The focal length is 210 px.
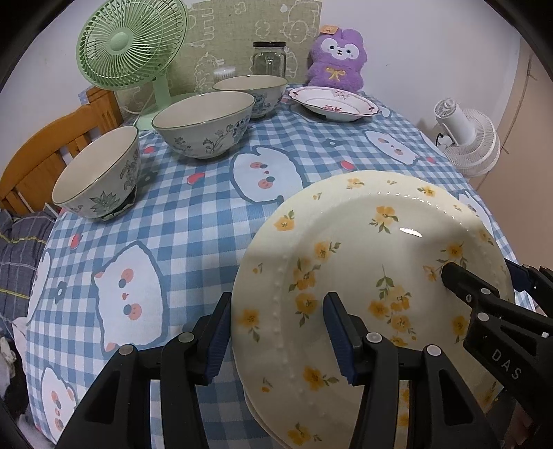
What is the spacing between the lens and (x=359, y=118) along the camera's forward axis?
0.344 m

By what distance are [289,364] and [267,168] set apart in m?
0.205

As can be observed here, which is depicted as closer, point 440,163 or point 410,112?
point 440,163

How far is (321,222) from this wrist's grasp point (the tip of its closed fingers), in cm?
5.5

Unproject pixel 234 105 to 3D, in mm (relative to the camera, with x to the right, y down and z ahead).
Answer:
(-59, -182, 237)

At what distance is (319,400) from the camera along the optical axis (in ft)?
0.267

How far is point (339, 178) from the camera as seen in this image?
0.493 ft

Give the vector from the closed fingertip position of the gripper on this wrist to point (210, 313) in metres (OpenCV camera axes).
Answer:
(-0.049, 0.017, 0.012)

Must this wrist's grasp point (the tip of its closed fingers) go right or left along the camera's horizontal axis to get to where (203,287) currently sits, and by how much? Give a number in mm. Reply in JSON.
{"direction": "left", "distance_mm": 58}

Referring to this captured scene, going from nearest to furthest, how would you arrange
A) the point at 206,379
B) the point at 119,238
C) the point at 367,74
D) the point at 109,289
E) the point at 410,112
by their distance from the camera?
1. the point at 206,379
2. the point at 109,289
3. the point at 119,238
4. the point at 367,74
5. the point at 410,112

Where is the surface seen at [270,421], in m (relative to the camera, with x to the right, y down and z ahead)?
(-0.004, 0.083, 0.072)

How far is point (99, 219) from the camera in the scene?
193 millimetres

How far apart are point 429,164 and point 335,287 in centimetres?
30.4

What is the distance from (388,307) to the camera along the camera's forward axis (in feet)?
0.403

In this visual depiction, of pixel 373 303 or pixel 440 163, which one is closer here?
pixel 373 303

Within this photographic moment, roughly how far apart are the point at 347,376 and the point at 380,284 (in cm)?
8.0

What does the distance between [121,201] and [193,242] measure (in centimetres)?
9.9

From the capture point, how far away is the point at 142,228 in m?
0.184

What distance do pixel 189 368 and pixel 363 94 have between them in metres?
0.679

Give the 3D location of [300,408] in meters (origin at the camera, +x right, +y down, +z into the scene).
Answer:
(0.010, 0.078, 0.076)

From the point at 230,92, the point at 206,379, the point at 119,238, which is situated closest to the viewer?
the point at 206,379

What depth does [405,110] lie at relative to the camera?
1.809 ft

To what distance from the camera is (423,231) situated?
136mm

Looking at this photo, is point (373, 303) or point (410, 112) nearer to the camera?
point (373, 303)

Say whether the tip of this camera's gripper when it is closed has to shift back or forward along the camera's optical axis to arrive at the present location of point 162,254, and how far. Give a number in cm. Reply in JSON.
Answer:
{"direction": "forward", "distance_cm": 3.9}

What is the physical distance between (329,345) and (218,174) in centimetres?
20.5

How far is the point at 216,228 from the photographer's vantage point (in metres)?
0.185
